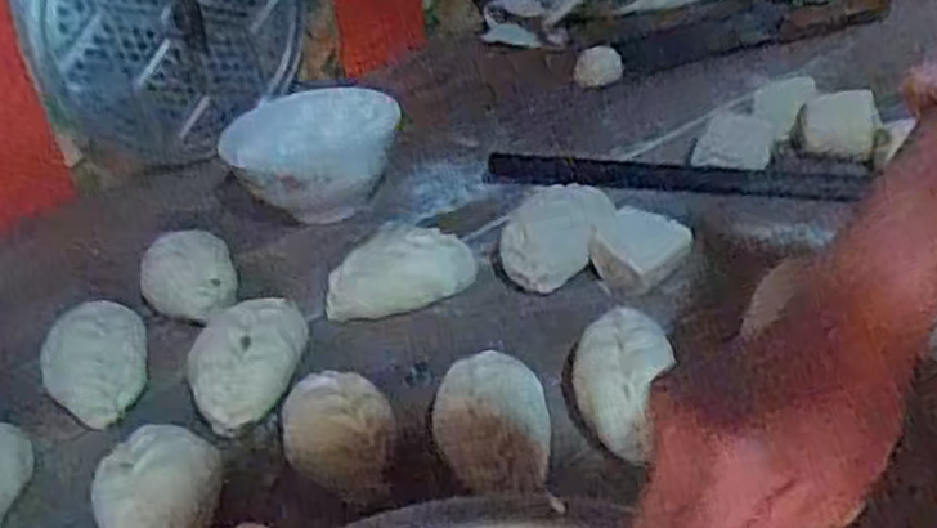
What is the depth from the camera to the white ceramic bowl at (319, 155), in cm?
85.3
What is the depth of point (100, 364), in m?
0.67
